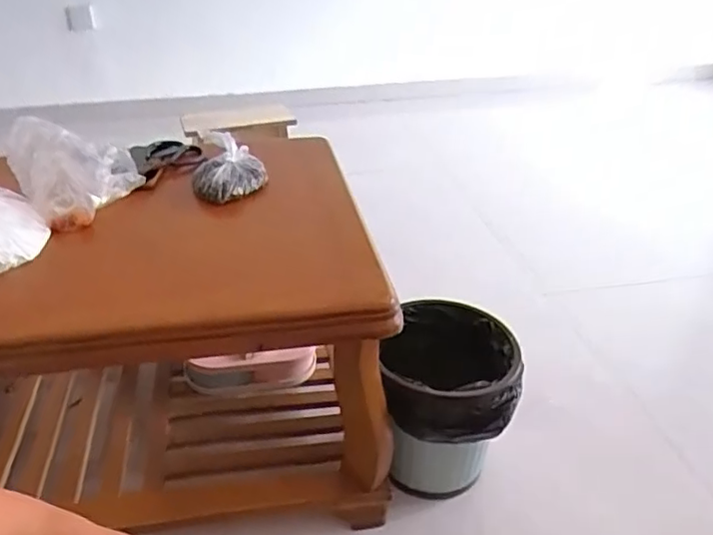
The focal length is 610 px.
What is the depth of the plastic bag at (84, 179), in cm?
88.1
